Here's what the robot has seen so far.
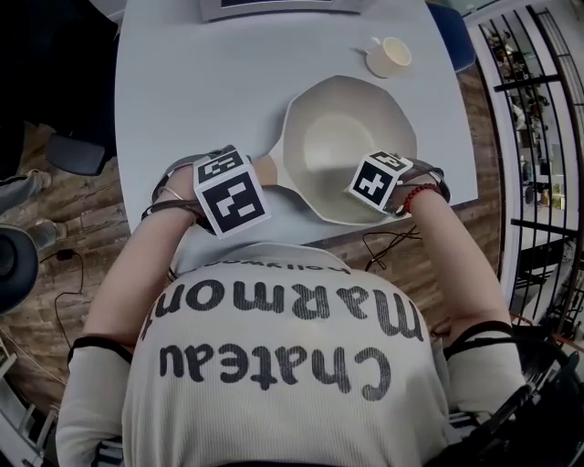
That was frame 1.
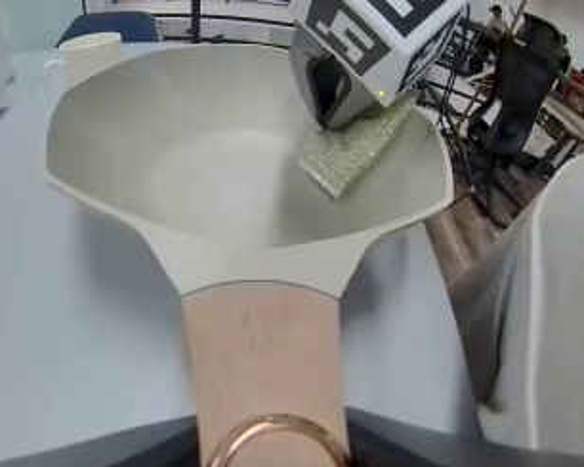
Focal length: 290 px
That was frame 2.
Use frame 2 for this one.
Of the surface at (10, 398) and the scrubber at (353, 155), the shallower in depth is the surface at (10, 398).
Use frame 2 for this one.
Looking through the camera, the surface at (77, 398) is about 5.0in away.
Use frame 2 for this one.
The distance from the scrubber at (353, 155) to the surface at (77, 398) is 11.4in.
